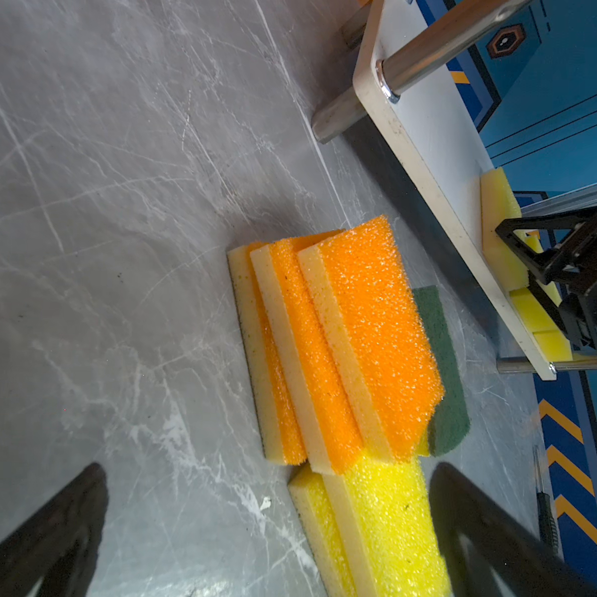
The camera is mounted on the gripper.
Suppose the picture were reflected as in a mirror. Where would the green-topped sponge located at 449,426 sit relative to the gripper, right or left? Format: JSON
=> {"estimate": "left"}
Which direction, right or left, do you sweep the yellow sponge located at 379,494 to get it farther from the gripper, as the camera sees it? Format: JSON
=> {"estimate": "right"}
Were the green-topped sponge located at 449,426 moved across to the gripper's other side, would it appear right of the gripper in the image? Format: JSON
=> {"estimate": "no"}
